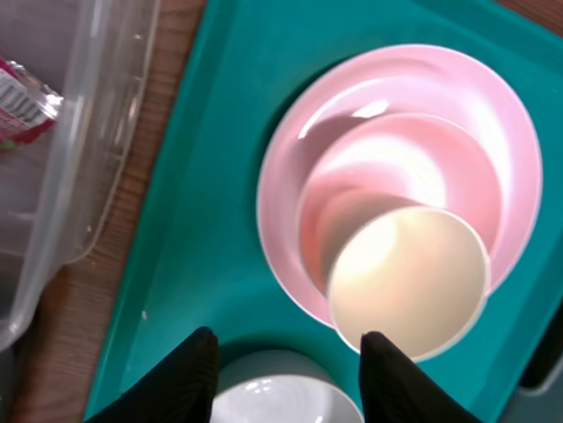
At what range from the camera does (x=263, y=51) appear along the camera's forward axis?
0.740ft

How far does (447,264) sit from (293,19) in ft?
0.531

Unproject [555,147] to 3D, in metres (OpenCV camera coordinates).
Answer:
(0.194, -0.045, 0.263)

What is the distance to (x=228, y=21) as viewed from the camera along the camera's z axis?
0.217 m

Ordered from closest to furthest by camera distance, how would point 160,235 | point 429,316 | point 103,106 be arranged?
point 429,316, point 103,106, point 160,235

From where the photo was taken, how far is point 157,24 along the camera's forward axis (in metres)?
0.215

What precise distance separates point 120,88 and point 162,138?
1.37 inches

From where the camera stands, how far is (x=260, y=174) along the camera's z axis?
224 mm

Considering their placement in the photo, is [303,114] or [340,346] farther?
[340,346]

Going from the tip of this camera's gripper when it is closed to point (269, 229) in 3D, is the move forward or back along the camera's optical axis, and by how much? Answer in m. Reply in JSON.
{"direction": "forward", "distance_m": 0.136}

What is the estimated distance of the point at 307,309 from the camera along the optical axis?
0.799ft

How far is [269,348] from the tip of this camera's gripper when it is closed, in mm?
190

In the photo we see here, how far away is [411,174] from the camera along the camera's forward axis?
24.7 cm

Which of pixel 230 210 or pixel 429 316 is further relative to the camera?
pixel 230 210

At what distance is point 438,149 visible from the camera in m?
0.238

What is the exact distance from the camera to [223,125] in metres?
0.233

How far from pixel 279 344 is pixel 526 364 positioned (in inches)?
7.64

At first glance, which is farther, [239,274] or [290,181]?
[239,274]

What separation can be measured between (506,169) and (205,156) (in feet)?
0.630

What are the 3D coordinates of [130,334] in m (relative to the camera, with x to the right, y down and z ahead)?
(-0.100, 0.081, 0.254)

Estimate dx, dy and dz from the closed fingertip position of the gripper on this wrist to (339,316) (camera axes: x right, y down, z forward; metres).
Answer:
(0.025, 0.014, 0.080)

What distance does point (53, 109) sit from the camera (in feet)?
0.673

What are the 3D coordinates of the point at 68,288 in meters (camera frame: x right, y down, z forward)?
(-0.137, 0.050, 0.247)

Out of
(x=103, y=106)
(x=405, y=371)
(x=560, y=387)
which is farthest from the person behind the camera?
(x=560, y=387)

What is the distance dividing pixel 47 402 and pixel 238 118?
0.234 m

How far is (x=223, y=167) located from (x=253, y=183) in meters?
0.022

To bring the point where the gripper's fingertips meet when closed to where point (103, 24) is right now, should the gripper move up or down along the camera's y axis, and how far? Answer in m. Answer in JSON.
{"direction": "up", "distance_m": 0.095}
